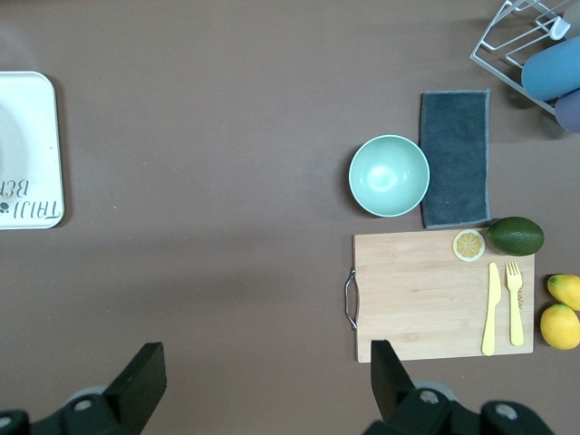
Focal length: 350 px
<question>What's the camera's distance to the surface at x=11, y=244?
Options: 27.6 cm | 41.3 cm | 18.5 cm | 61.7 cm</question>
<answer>61.7 cm</answer>
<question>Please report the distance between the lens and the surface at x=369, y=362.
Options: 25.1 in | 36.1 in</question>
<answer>25.1 in</answer>
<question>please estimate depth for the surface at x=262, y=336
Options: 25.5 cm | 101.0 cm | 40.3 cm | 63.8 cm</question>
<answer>63.8 cm</answer>
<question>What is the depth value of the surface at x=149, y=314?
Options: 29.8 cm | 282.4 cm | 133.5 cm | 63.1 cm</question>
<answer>63.1 cm</answer>
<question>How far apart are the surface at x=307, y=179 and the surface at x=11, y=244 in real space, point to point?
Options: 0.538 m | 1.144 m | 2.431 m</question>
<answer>0.538 m</answer>
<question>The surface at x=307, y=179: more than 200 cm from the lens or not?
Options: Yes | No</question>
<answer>No</answer>
